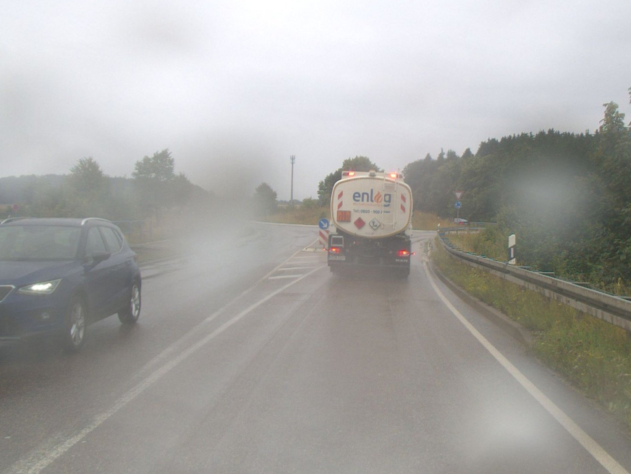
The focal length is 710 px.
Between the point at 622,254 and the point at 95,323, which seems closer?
the point at 95,323

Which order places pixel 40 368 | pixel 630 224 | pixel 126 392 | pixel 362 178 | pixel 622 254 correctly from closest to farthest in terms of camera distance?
pixel 126 392 → pixel 40 368 → pixel 622 254 → pixel 630 224 → pixel 362 178

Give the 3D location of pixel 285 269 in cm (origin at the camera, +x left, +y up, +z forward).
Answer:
(85, -89, 2059)

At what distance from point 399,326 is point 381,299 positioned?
91 centimetres

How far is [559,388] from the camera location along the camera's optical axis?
717 centimetres

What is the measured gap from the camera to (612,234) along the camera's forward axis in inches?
740

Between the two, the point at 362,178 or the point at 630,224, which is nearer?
the point at 630,224

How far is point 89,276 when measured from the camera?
909 cm

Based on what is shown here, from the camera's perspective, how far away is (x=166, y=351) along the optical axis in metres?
8.72

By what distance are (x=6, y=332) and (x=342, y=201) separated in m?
13.1

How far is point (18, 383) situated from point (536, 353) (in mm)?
6178

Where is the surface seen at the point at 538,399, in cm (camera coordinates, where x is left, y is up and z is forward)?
(-205, -143, 649)

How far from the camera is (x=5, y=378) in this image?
841cm

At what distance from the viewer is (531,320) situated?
10.3m

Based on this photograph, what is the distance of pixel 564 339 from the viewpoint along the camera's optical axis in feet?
28.1

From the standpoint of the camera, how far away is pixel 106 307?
9021 mm

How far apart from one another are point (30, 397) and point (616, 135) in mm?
14667

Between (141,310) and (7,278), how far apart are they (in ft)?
10.2

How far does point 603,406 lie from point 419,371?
203 centimetres

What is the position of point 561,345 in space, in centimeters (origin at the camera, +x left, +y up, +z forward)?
(-294, -123, 842)

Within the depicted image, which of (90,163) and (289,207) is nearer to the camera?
(289,207)

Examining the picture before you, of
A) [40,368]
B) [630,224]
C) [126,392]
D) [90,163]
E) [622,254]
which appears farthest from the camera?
[90,163]

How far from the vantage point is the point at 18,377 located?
8.42 metres
